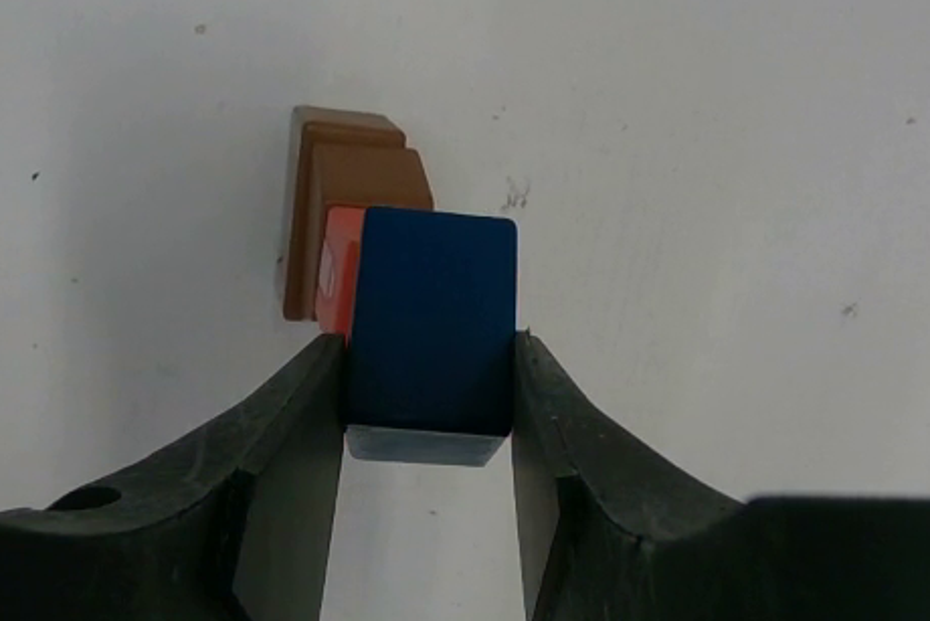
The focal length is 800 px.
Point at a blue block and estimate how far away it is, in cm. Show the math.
Pixel: (433, 322)
Opposite edges: (425, 429), (443, 213)
Size in pixels = sqrt((443 - 425)^2 + (429 - 213)^2) = 217 px
Actual size: about 3.9 cm
Depth = focal length * actual size / size in pixels = 800 * 3.9 / 217 = 14.4 cm
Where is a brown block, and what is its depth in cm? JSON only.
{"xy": [316, 126], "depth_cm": 21.8}
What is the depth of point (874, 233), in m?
0.328
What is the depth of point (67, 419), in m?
0.254
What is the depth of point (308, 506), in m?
0.110
